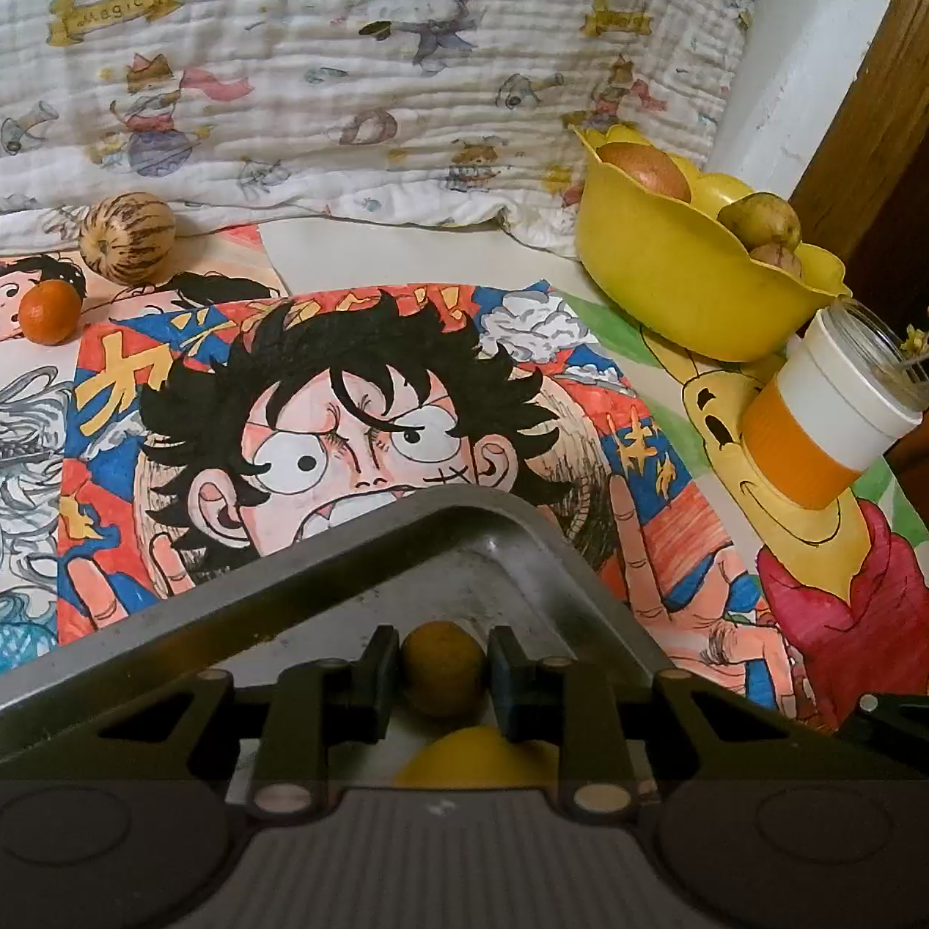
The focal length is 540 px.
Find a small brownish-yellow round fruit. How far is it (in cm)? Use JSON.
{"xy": [443, 663], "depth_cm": 14.4}
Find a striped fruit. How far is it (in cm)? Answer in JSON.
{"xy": [126, 233], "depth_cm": 21.1}
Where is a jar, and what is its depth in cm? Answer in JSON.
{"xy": [842, 398], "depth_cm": 21.4}
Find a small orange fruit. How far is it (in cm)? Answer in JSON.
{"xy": [48, 309], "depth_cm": 19.3}
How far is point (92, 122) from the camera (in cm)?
19.3
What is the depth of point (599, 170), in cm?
26.7
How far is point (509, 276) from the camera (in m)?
0.331
